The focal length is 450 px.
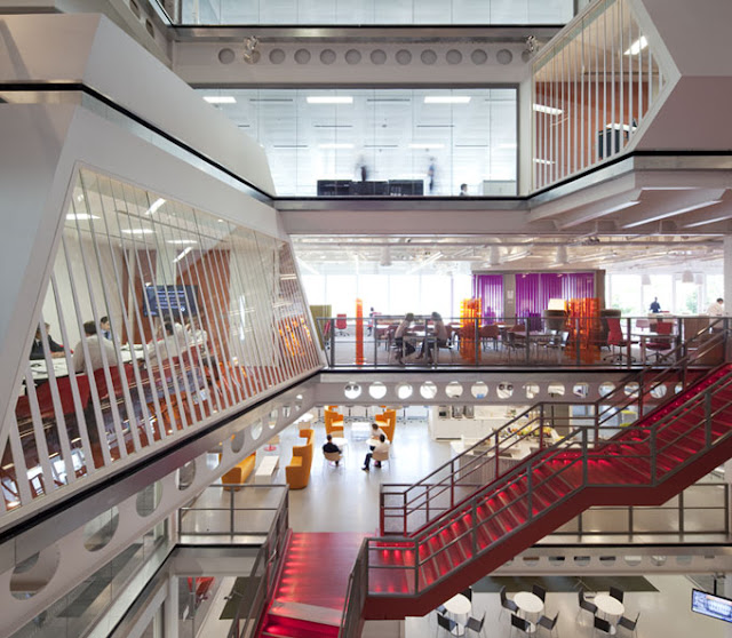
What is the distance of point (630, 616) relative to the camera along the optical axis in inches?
389

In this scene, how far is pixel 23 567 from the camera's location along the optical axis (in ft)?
10.5

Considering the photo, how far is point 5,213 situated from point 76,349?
3.62ft

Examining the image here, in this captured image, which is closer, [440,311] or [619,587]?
[619,587]

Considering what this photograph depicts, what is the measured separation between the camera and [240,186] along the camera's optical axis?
7.29 m

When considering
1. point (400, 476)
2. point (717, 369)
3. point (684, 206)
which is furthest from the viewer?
point (400, 476)

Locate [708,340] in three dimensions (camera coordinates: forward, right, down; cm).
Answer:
(930, 703, 43)

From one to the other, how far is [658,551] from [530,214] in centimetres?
703

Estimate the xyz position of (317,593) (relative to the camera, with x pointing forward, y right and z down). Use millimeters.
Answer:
(8008, -859, 4864)

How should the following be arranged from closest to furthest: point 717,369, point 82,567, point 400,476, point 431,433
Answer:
point 82,567 → point 717,369 → point 400,476 → point 431,433

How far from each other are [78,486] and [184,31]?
33.7ft

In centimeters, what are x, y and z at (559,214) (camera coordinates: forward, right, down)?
(890, 381, -206)

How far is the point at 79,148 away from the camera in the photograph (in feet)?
12.0

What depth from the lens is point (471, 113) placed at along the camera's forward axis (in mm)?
10383

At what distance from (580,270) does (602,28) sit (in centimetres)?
1362

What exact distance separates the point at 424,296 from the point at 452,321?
42.4 ft

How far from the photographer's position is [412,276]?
74.9 ft

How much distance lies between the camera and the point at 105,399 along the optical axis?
3.93 m

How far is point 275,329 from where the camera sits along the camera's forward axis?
7.73m

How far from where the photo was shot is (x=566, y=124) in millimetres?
9344

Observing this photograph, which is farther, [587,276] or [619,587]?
[587,276]

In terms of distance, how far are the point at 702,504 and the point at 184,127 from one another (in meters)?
12.3

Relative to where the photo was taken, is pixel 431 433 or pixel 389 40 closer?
pixel 389 40
